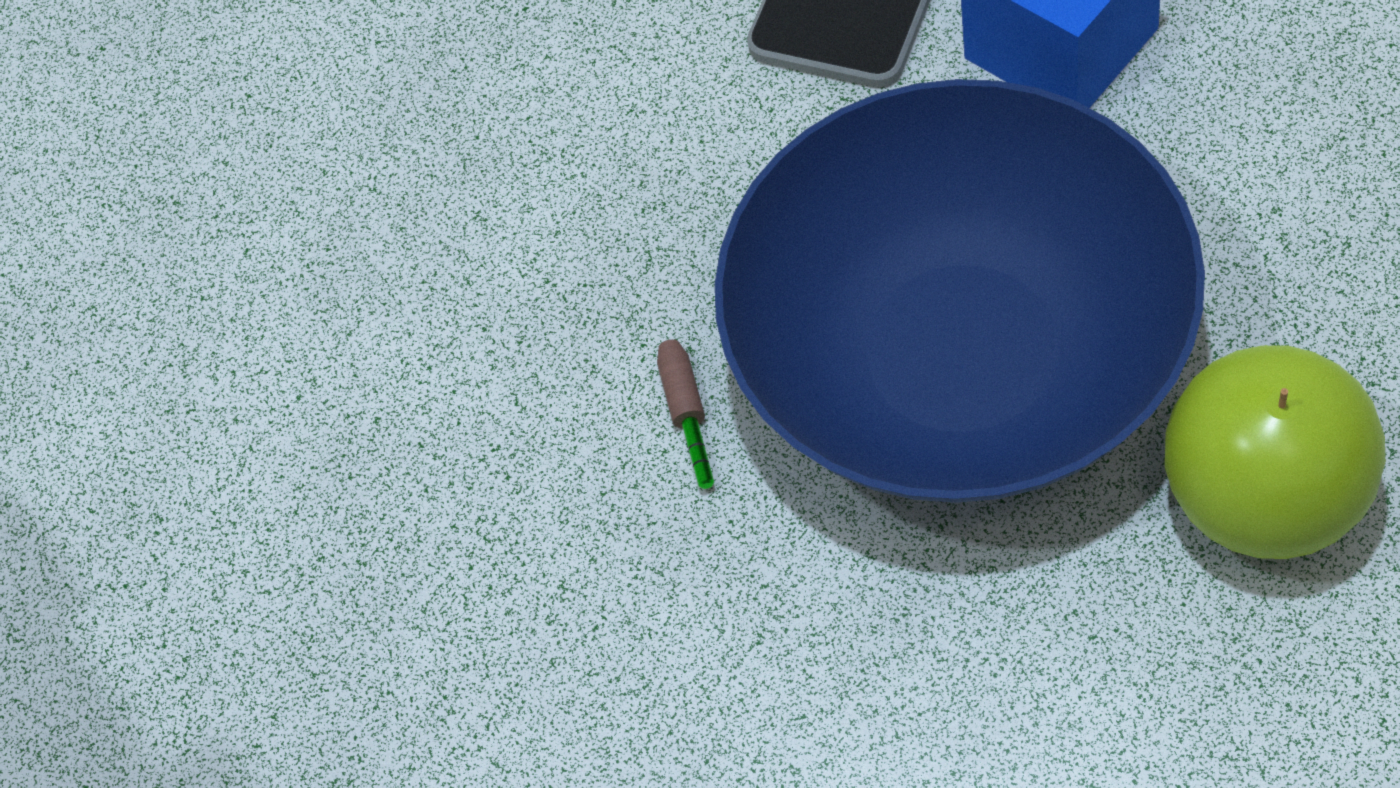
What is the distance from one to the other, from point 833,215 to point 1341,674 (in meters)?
0.260

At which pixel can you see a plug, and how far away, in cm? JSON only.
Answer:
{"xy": [684, 404], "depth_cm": 87.8}

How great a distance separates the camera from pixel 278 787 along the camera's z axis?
0.840 metres

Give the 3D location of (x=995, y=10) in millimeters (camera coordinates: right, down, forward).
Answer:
(118, -153, 906)

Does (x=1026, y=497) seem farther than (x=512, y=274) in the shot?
No

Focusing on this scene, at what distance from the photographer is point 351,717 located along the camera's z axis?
0.850 meters

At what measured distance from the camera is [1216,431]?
785 mm

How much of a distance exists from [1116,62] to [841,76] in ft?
0.372

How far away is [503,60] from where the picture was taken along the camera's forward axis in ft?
3.236

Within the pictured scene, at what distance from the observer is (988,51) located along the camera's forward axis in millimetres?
935

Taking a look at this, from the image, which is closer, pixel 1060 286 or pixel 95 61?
pixel 1060 286

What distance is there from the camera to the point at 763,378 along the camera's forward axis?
0.853 m

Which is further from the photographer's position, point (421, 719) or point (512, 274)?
point (512, 274)

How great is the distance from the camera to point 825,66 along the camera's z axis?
3.123 feet

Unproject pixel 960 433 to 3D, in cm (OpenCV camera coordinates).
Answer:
(9.9, 1.5, 86.6)

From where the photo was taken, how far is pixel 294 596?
0.877 m

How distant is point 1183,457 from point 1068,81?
0.188m

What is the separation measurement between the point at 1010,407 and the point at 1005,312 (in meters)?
0.042
